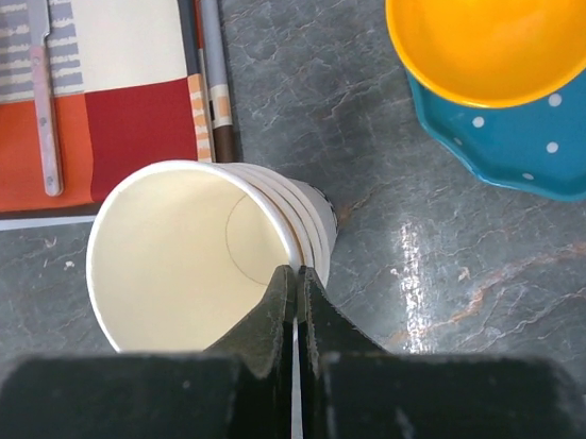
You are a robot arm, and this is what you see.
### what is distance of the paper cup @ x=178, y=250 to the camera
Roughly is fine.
around 20 centimetres

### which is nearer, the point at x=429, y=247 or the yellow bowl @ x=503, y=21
the yellow bowl @ x=503, y=21

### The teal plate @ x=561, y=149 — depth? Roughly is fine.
around 26 centimetres

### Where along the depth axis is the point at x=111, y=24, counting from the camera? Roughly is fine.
around 31 centimetres

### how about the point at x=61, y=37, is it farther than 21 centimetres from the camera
yes

